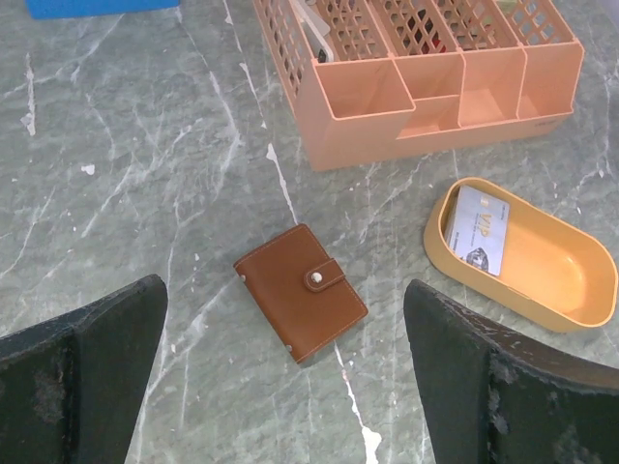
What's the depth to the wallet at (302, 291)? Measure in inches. Around 14.6 inches.
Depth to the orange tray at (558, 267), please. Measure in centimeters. Roughly 44.7 centimeters.
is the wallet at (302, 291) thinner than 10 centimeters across Yep.
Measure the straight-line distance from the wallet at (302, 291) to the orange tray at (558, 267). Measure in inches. Best guess: 11.3 inches.
